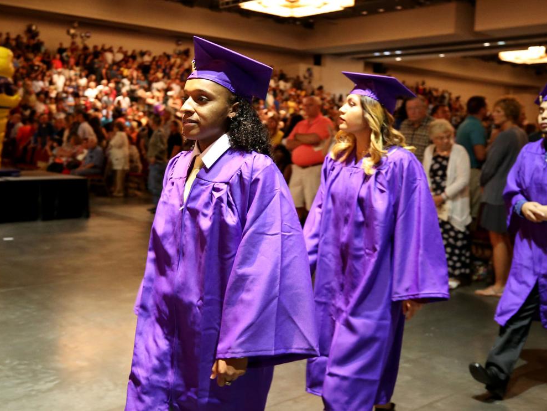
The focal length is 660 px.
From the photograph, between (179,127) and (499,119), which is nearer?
(499,119)

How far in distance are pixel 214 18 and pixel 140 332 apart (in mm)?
18105

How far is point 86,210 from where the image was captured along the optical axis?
960 centimetres

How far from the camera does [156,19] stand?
714 inches

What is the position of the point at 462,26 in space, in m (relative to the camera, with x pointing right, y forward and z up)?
(4.78, 16.68, 4.52)

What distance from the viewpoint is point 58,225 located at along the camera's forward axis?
8.77 m

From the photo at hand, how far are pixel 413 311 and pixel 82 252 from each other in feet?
16.1

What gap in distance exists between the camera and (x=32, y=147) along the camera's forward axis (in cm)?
1282

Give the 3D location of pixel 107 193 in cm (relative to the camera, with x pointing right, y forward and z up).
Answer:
(-318, 1280, 24)

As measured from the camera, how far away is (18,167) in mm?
12830

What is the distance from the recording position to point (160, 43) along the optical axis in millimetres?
19717

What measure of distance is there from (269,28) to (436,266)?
18.6 meters

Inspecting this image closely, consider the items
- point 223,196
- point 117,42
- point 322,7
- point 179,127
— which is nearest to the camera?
point 223,196

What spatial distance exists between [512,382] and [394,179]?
1646mm

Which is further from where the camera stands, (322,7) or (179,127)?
(322,7)

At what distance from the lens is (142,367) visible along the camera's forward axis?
1.97 meters

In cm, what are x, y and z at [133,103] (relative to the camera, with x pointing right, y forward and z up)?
(-346, 1655, 253)

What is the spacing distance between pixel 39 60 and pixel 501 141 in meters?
12.9

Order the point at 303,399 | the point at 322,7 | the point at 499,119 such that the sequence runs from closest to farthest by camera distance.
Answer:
the point at 303,399 < the point at 499,119 < the point at 322,7

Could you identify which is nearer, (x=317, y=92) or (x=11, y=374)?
(x=11, y=374)

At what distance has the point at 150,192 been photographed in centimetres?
1347

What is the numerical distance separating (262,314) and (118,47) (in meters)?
17.8

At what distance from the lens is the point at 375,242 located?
2.76m
